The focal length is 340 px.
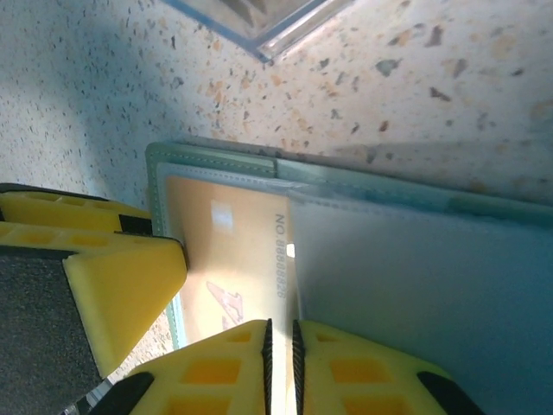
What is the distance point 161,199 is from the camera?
0.391 feet

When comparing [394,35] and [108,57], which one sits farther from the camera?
[108,57]

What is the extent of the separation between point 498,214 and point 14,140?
1.016ft

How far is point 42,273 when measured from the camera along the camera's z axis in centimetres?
7.8

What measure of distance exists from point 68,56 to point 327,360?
17.2 cm

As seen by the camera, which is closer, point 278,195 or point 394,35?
point 394,35

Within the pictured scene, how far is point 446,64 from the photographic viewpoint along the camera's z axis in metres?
0.061

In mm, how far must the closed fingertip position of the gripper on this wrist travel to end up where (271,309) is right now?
9

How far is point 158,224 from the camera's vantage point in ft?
0.409

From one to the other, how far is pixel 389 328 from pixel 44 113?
0.219m

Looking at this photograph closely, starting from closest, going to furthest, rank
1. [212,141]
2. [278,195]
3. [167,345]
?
[278,195] < [212,141] < [167,345]

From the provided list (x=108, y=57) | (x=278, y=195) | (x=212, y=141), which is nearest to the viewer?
(x=278, y=195)

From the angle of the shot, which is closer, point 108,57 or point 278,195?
point 278,195

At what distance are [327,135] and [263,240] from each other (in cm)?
3.3

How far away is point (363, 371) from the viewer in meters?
0.069

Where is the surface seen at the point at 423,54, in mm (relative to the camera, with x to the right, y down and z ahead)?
(27, -29, 63)

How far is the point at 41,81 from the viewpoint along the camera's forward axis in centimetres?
18.6

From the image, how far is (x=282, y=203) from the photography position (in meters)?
0.086

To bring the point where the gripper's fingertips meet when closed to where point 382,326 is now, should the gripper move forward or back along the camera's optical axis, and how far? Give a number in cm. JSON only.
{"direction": "back", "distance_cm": 1.9}

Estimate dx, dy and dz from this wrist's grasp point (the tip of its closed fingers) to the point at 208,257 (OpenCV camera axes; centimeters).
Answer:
(-2.4, -2.0, 1.7)

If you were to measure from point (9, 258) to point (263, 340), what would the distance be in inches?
2.37

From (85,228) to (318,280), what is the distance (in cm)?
9.4

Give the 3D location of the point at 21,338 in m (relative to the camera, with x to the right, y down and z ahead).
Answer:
(-0.061, 0.030, 0.080)

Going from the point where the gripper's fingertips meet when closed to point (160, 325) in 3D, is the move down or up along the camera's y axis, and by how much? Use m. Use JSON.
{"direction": "down", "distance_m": 0.024}

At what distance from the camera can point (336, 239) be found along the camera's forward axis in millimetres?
75

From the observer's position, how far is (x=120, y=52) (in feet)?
0.419

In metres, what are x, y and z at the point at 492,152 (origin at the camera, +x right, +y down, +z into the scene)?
(0.039, -0.010, 0.060)
